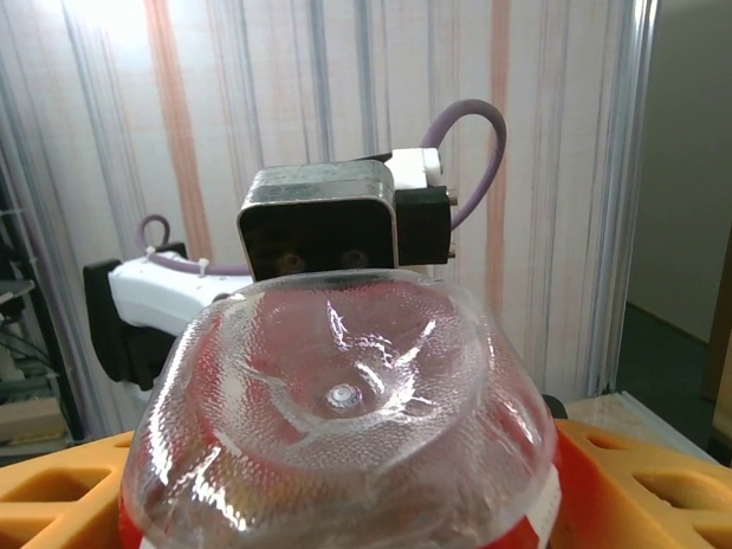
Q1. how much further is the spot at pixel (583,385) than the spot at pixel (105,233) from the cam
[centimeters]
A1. 25.4 centimeters

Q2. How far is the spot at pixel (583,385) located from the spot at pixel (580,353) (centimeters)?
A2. 7.7 centimeters

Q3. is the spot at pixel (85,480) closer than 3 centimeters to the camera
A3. no

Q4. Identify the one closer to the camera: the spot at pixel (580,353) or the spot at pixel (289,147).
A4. the spot at pixel (289,147)

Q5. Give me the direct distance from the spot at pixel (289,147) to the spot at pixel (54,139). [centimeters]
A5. 34.6 centimeters

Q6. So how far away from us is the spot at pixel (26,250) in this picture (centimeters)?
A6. 69.0 centimeters

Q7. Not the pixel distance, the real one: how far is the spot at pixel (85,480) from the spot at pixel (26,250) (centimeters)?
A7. 77.5 centimeters

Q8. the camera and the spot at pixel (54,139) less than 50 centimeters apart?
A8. no

